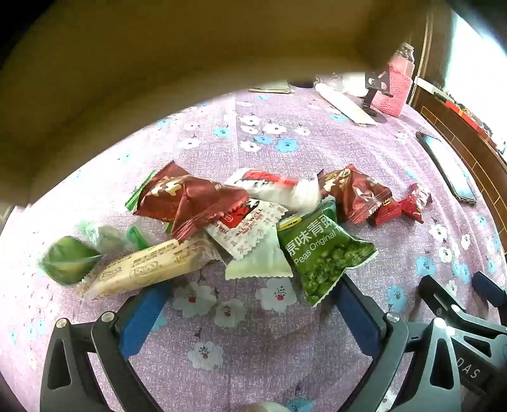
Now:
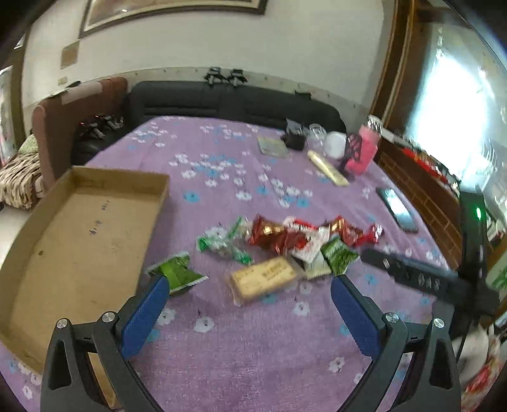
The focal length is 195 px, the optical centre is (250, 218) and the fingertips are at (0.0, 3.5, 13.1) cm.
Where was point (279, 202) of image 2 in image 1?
[241, 145]
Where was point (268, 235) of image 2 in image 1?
[162, 199]
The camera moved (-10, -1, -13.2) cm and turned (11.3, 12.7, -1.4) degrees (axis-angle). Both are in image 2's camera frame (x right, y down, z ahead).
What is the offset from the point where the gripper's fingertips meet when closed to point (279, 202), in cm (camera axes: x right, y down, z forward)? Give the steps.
Same point in image 1: (241, 145)
Lens distortion: small
Corrected for the turn = (241, 145) rotated by (-11.3, -12.7, 1.4) degrees = (199, 184)
Disparity in x = 199 - 279 = -80 px
Pixels from centre = 199 - 250 = -51 px
Depth = (focal length × move right - pixels from centre × move ahead) / disparity = (195 × (-10) - (-51) × (-13.2)) / (-80) = (-1950 - 673.2) / (-80) = -2623.2 / (-80) = 32.8 cm
Right of the camera ≈ 4.9 cm
Down from the camera ≈ -2.9 cm
From the fingertips = (right, down, depth) - fingertips = (4.9, -2.9, 32.8) - (0.0, 3.5, 13.1) = (4.9, -6.4, 19.7) cm
Would closing now pinch that exact spot? no
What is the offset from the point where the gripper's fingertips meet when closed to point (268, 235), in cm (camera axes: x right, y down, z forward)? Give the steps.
Same point in image 1: (162, 199)
Lens distortion: small
Corrected for the turn = (162, 199) rotated by (-11.3, -12.7, 1.4) degrees = (103, 235)
Disparity in x = 103 - 268 = -165 px
Pixels from centre = 103 - 250 = -147 px
Depth = (focal length × move right - pixels from centre × move ahead) / disparity = (195 × (-10) - (-147) × (-13.2)) / (-165) = (-1950 - 1940.4) / (-165) = -3890.4 / (-165) = 23.6 cm
Right of the camera = (x - centre x) × depth / focal length = (268 - 250) × 23.6 / 195 = 2.2 cm
Down from the camera = (y - centre y) × depth / focal length = (235 - 218) × 23.6 / 195 = 2.1 cm
From the fingertips = (right, down, depth) - fingertips = (2.2, 2.1, 23.6) - (0.0, 3.5, 13.1) = (2.2, -1.4, 10.5) cm
Would closing now pinch that exact spot? no
